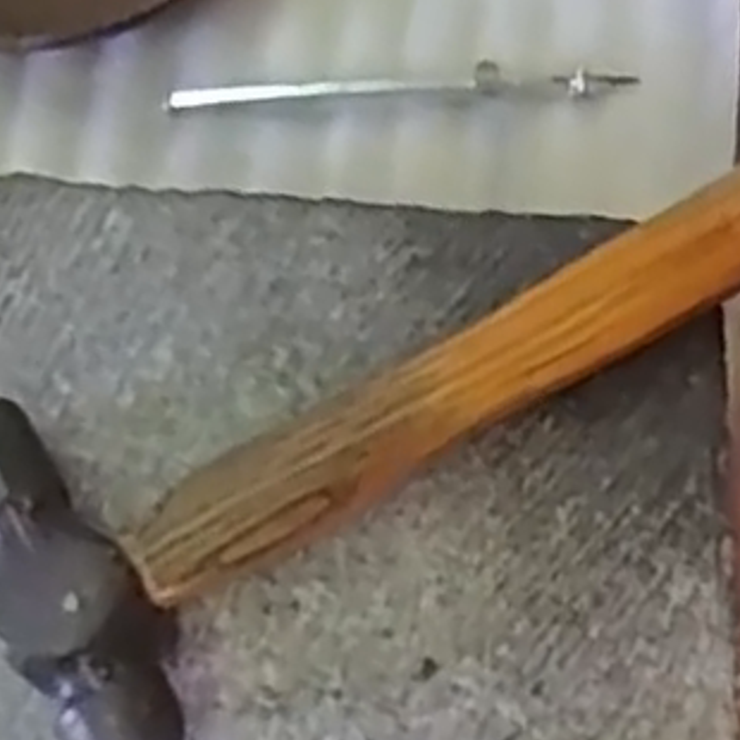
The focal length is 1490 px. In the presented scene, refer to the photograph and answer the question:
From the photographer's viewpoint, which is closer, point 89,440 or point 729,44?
point 89,440

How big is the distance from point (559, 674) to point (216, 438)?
71 mm

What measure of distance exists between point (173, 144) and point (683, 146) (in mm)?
119

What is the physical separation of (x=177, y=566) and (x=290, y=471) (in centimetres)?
2.3

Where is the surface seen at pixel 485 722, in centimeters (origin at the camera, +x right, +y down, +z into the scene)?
(1.9, 5.7, 24.4)

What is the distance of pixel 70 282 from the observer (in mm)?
272

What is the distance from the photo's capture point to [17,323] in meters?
0.27

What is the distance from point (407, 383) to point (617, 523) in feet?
0.14

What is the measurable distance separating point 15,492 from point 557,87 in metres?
0.17

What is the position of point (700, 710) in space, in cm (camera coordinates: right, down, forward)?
(5.4, 5.6, 24.3)

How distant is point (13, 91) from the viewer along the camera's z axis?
35.4 centimetres

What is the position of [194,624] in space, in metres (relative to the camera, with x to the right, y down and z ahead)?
(-0.029, 0.042, 0.250)

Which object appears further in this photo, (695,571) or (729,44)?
(729,44)

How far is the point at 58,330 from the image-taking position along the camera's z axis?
0.882 ft

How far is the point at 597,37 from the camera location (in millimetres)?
355

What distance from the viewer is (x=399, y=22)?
357mm

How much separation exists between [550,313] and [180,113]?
0.423ft

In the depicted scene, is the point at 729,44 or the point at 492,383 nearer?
the point at 492,383

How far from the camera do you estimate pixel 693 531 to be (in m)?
0.26

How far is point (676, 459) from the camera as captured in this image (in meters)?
0.26

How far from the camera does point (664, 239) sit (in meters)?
0.26
